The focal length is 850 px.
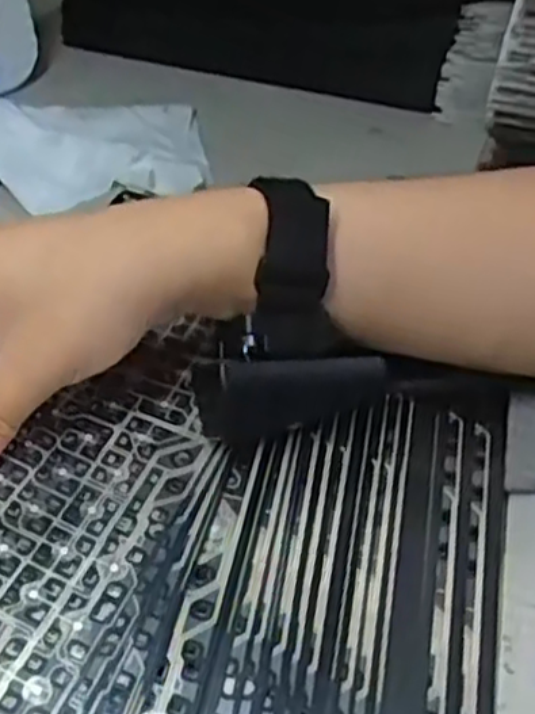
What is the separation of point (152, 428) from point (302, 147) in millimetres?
272

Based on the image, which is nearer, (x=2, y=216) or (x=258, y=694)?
(x=258, y=694)

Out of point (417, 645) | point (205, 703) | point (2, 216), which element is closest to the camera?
point (205, 703)

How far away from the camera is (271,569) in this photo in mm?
303

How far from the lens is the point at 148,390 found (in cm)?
35.5

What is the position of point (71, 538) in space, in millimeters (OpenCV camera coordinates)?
(-71, 65, 301)

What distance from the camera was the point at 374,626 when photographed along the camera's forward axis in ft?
0.984

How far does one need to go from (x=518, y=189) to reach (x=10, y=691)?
263 millimetres

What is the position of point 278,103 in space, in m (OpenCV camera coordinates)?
(0.007, -0.173, 0.574)

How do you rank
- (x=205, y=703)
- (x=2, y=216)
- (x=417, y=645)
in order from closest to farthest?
(x=205, y=703) < (x=417, y=645) < (x=2, y=216)

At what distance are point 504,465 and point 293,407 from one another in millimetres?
91

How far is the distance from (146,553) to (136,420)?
0.060m

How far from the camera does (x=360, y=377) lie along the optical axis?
33.9 cm

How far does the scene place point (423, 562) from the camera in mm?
324

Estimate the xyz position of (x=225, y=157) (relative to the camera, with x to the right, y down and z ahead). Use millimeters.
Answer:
(-26, -124, 520)

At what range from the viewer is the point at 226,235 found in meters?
0.319

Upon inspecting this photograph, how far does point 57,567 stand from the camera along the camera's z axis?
293mm

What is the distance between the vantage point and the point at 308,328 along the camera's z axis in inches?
13.09

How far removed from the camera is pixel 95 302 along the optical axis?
0.301m

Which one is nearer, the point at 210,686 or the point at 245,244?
the point at 210,686

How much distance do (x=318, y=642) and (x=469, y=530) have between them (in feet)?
0.266

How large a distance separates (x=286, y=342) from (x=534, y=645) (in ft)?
0.448
